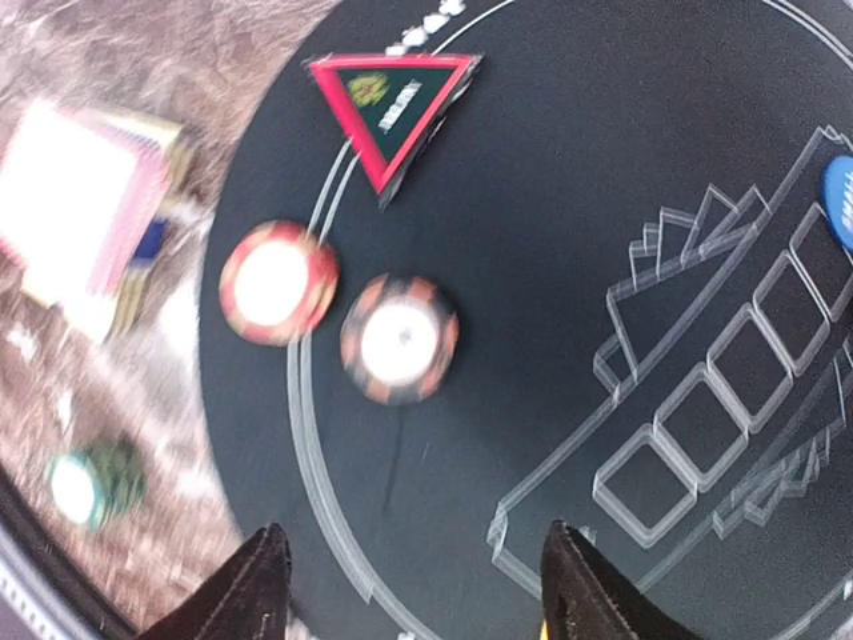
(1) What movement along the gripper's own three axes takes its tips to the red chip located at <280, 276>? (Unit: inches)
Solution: 2.0 inches left, 1.2 inches up and 3.6 inches forward.
